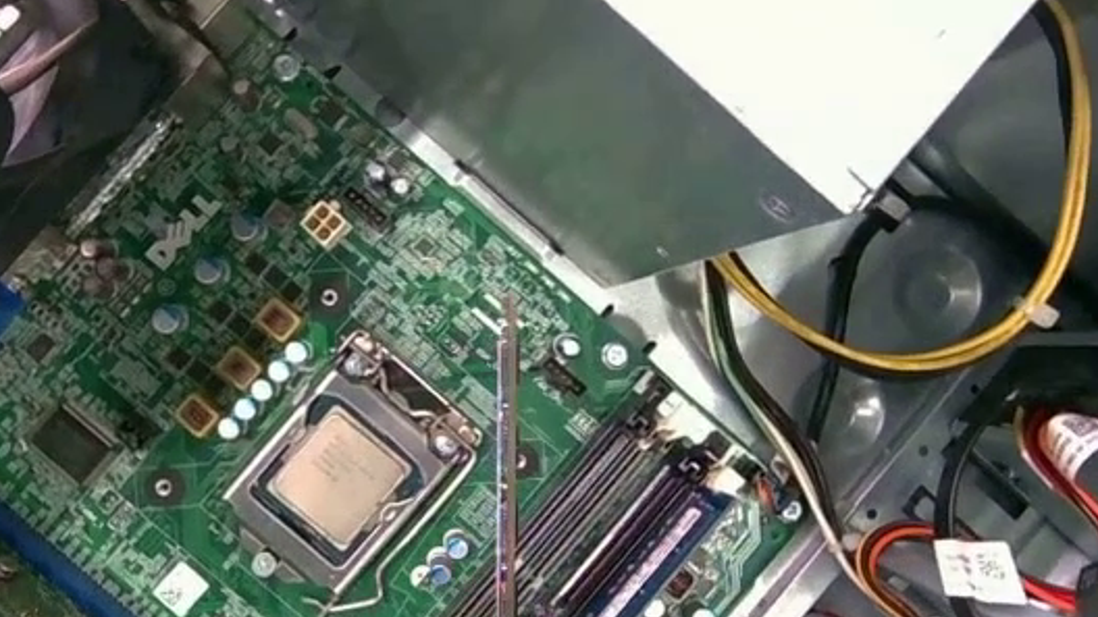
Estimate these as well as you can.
What is the depth value of the CPU socket at x=373, y=449?
Estimated at 0.242 m.
The CPU socket at x=373, y=449 — how wide is it in reality?
I'd say 0.067 m.
How much distance separates the camera from the motherboard at x=171, y=514?
0.246 m or so.
